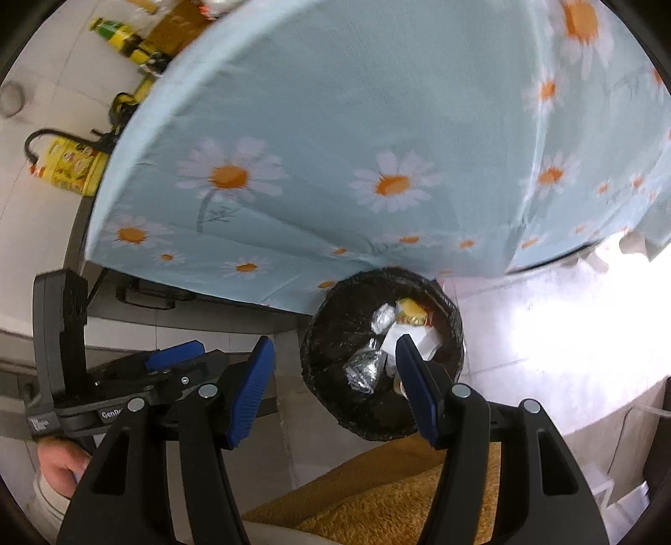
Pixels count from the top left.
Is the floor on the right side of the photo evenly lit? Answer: No, there is a bright glare on part of the floor there.
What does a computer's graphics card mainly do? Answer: It mainly processes and produces the images shown on the screen.
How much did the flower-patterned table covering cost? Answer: I can't tell its cost from the photo.
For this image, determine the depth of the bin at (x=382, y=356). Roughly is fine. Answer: I'd say 42 centimetres.
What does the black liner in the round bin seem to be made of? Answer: It seems to be made of thin plastic.
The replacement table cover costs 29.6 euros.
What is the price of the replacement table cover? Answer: The replacement table cover costs 29.6 euros.
